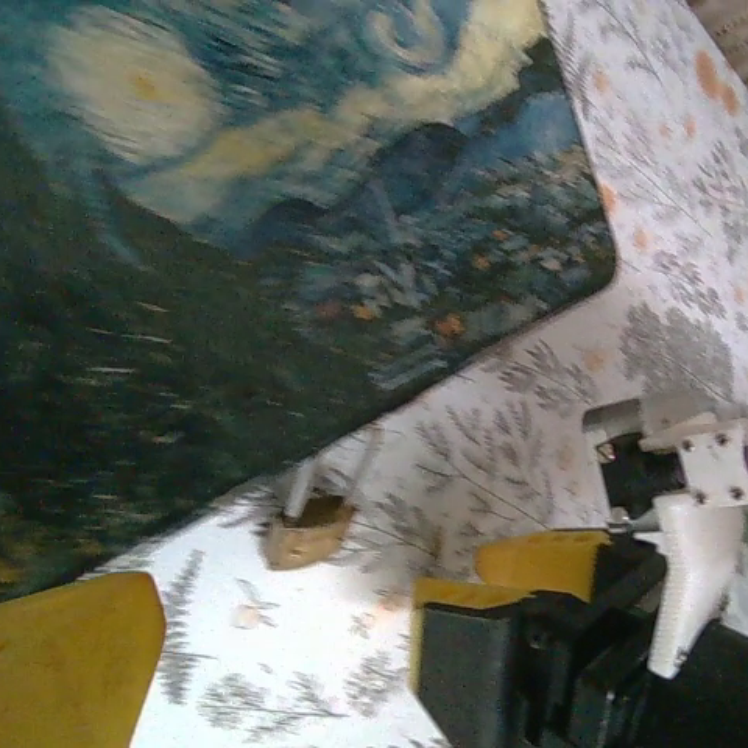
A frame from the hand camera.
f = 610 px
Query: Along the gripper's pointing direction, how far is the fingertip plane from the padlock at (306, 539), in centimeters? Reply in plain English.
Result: Close to 10 centimeters.
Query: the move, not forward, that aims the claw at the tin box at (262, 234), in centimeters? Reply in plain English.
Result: 5 centimeters left and 4 centimeters up, then it's aligned.
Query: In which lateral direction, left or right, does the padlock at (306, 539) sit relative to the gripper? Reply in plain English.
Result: Pretty sure it's left.
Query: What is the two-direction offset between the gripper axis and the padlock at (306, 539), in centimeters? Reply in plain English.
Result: The sideways and vertical offset from the gripper's axis to the padlock at (306, 539) is 5 centimeters left and 7 centimeters down.
